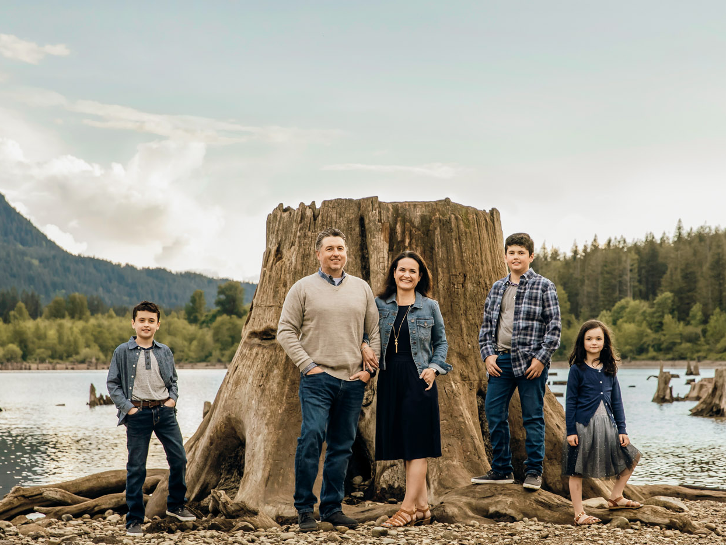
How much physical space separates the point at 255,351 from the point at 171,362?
133 centimetres

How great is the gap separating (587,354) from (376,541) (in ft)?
8.83

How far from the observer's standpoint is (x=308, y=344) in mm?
7403

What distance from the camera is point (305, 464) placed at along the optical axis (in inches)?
288

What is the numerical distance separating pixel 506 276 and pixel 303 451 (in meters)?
2.68

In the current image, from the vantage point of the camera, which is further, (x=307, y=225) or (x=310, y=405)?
(x=307, y=225)

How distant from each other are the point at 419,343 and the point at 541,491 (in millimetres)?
2047

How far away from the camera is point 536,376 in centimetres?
793

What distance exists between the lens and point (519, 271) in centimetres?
805

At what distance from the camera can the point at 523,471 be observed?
30.0 feet

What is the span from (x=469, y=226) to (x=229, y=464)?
147 inches

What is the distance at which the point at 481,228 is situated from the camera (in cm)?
971

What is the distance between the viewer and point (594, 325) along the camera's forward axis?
8.03 metres

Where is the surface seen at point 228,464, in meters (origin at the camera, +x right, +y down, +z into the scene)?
(-1.47, 2.11, 9.48)

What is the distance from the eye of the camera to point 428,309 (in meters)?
7.61

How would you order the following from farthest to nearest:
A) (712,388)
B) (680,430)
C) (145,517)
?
(712,388)
(680,430)
(145,517)

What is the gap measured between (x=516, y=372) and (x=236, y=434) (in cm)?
326

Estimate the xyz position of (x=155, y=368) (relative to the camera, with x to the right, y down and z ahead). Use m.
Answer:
(-1.87, 0.87, 7.89)

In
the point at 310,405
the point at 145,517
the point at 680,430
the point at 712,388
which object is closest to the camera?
the point at 310,405

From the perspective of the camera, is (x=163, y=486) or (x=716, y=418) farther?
(x=716, y=418)

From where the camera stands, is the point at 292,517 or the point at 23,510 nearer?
the point at 292,517

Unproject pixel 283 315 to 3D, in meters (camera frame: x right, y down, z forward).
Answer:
(-0.68, 0.37, 7.44)

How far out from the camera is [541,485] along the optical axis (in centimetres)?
890
